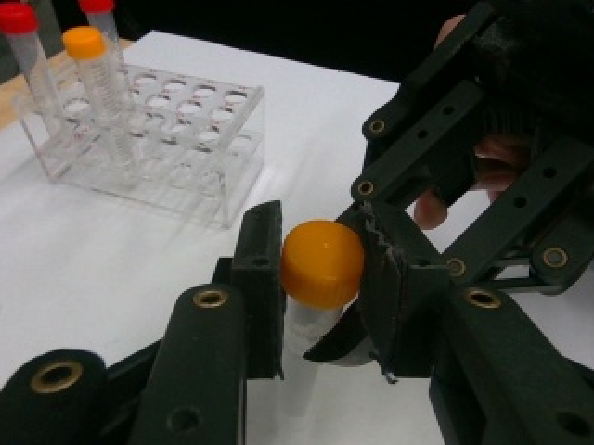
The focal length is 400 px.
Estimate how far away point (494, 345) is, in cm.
5.8
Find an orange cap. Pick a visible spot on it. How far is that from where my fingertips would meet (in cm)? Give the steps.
Where the fingertips would meet: at (318, 249), depth ≈ 11.4 cm
Orange cap: at (323, 249), depth ≈ 8.4 cm
Forward = object depth - fingertip depth = 8.4 - 11.4 = -3.0 cm
Right of the fingertips ≈ -0.1 cm
Down from the fingertips ≈ -0.2 cm
Total distance = √(forward² + right² + down²) = √((-3.0)² + (-0.1)² + (-0.2)²) = 3.0 cm
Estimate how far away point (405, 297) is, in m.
0.072
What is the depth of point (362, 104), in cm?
42.0
